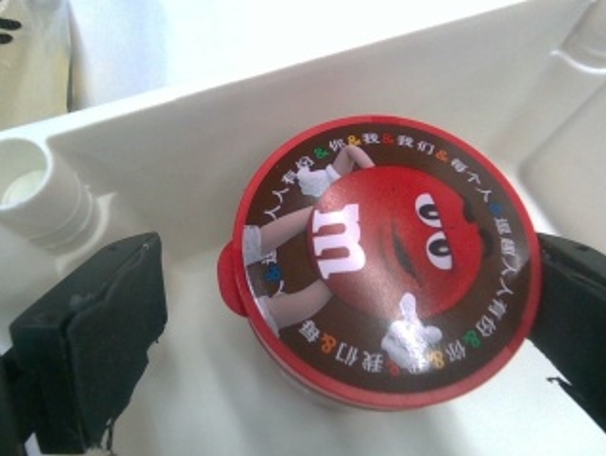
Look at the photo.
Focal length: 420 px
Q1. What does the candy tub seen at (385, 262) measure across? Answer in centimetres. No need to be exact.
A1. Approximately 6 centimetres.

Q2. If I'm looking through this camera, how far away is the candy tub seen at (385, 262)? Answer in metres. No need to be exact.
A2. Approximately 0.08 metres.

